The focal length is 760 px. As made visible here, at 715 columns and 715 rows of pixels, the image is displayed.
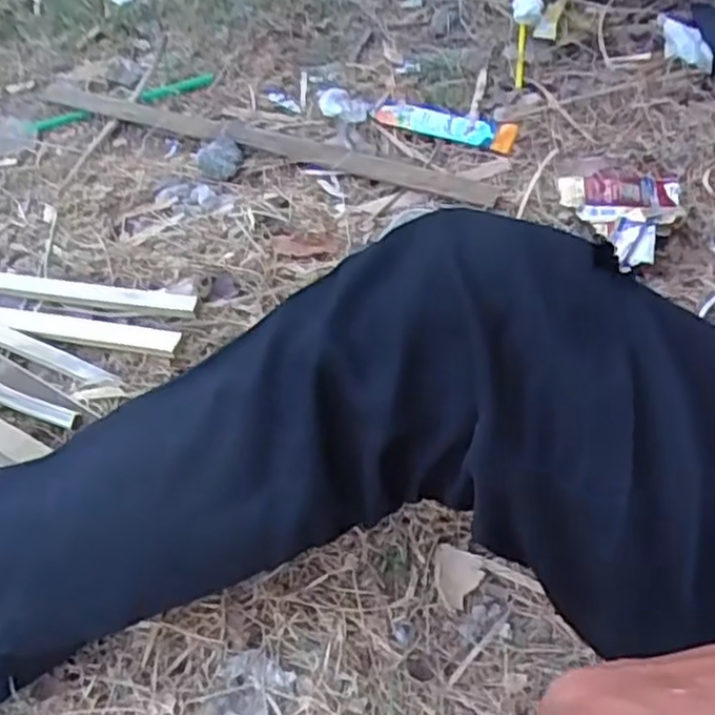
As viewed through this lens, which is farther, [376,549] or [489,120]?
[489,120]

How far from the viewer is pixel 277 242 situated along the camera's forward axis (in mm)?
656

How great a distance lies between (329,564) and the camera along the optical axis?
18.57 inches

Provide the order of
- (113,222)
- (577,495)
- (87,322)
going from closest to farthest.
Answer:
1. (577,495)
2. (87,322)
3. (113,222)

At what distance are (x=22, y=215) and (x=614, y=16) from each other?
67.0 cm

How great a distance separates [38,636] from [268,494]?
0.502 feet

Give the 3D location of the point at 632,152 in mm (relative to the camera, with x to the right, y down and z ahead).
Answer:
(249, -185, 689)

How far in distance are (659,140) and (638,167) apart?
0.052 m

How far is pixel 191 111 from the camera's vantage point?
0.812 metres

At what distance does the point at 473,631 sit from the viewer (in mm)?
441

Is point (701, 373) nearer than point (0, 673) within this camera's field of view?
Yes

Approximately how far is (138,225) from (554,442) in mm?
496

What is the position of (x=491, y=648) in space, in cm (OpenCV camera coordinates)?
(7.6, 16.5, 43.2)

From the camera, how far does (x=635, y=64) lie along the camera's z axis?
0.778m

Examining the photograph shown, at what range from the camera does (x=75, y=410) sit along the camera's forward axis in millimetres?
551

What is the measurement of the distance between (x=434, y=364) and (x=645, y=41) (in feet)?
2.116

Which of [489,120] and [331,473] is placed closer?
[331,473]

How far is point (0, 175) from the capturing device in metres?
0.791

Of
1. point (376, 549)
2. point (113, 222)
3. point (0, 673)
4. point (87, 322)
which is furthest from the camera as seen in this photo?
point (113, 222)

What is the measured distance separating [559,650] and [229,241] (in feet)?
1.392

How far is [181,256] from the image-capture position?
2.210 ft

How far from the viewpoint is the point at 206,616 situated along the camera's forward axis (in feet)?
1.481

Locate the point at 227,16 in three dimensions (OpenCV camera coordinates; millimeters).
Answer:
(-156, -410, 917)
